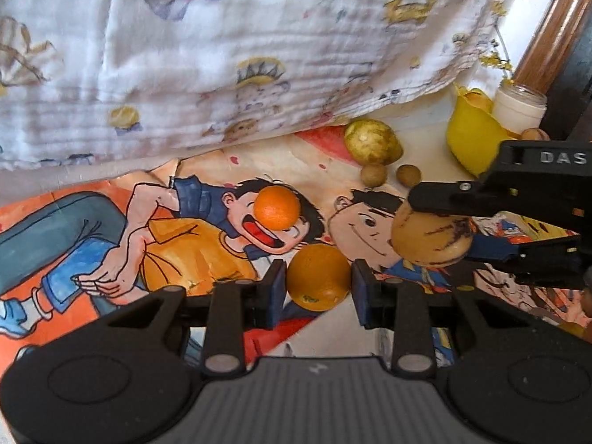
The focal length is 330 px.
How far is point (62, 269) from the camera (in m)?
0.134
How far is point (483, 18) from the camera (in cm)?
36.2
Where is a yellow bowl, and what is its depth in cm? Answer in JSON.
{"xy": [474, 134], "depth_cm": 42.2}
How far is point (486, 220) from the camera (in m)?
0.375
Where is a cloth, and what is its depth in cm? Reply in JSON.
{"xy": [132, 18], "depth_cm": 10.8}
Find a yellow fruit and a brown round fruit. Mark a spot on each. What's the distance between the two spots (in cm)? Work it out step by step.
Yellow fruit: pixel (319, 271), depth ≈ 14.0 cm
Brown round fruit: pixel (373, 175), depth ≈ 32.3 cm
Offset in the image plane ≈ 7.3 cm
Depth offset = 32.3 − 14.0 = 18.3 cm
Straight-line distance = √(offset in the image plane² + depth offset²) = √(7.3² + 18.3²) = 19.7 cm
